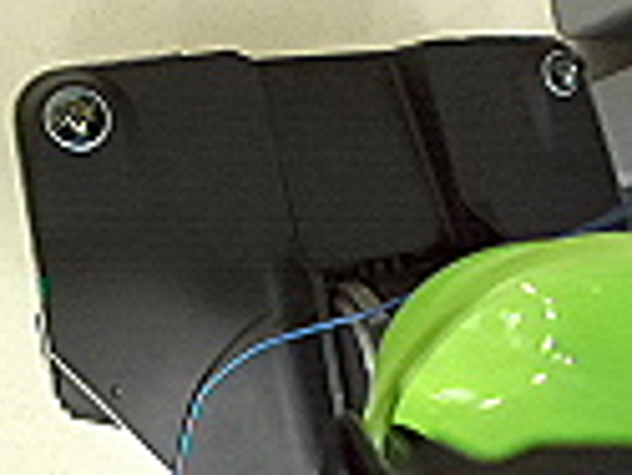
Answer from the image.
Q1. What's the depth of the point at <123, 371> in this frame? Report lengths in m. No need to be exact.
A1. 0.37 m

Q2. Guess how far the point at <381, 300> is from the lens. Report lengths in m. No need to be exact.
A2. 0.37 m

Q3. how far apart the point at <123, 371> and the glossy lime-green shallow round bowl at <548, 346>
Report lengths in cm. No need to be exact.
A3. 33 cm

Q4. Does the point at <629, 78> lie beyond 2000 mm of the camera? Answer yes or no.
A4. no

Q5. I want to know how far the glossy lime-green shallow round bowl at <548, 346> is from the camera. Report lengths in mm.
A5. 152 mm

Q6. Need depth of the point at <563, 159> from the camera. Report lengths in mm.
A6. 560 mm

